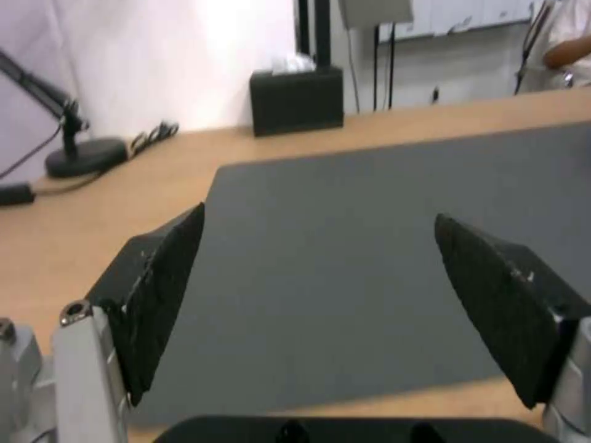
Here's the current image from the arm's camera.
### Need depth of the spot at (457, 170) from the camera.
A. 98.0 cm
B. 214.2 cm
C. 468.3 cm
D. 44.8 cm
D. 44.8 cm

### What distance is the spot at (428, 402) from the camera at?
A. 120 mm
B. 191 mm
B. 191 mm

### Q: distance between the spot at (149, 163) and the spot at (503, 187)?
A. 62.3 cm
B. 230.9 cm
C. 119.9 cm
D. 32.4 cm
A. 62.3 cm

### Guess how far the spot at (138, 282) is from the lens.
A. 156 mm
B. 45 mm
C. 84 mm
C. 84 mm

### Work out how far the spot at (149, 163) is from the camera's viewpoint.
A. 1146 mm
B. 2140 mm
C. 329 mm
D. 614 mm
D. 614 mm

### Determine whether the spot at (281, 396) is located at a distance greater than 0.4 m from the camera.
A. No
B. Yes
A. No

